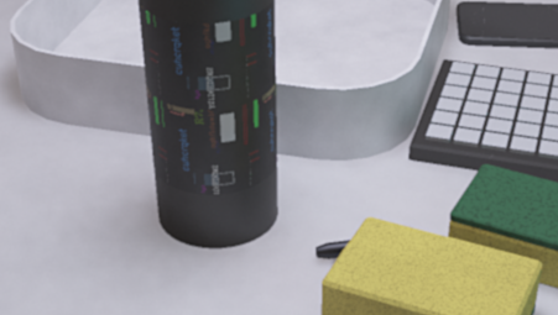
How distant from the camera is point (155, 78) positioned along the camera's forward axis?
0.613m

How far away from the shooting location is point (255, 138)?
63.0 cm

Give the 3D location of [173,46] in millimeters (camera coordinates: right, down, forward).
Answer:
(-56, -60, 591)

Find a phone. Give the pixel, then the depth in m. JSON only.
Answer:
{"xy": [530, 25], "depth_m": 0.895}

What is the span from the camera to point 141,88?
29.56 inches

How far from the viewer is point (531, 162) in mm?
713

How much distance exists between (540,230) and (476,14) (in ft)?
1.108

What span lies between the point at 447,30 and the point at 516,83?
126mm

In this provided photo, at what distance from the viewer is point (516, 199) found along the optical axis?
25.34 inches

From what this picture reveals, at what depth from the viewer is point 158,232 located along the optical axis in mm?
675

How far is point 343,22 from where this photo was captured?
2.996ft

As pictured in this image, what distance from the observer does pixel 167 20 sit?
0.584 metres

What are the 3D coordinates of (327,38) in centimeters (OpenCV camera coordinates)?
(3.9, -9.6, 88.9)
